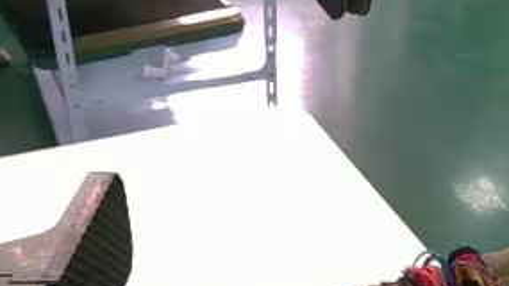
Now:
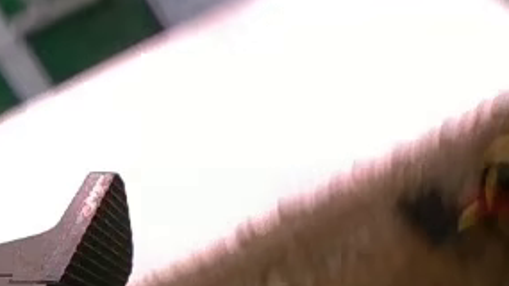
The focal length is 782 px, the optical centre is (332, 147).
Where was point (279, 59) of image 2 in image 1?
[184, 186]
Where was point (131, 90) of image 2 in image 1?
[47, 177]
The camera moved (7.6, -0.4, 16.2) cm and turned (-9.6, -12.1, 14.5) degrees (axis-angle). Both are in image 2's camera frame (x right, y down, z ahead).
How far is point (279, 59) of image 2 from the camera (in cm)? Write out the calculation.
Match in image 1: (184, 186)
Lens distortion: small
Corrected for the turn = (184, 186) rotated by (9.6, 12.1, -14.5) degrees = (347, 71)
Parallax in x = 347 - 279 = 68 px
Pixels from centre = 347 - 332 = 15 px
Depth = (focal length · move right - pixels from centre · move ahead) / parallax = (782 · 7.6 - 15 · 16.2) / 68 = (5943.2 - 243) / 68 = 5700.2 / 68 = 83.8 cm
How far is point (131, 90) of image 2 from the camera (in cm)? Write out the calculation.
Match in image 1: (47, 177)
Lens distortion: small
Corrected for the turn = (47, 177) rotated by (9.6, 12.1, -14.5) degrees = (221, 95)
Parallax in x = 221 - 131 = 90 px
Pixels from centre = 221 - 332 = -111 px
Depth = (focal length · move right - pixels from centre · move ahead) / parallax = (782 · 7.6 - (-111) · 16.2) / 90 = (5943.2 - (-1798.2)) / 90 = 7741.4 / 90 = 86.0 cm
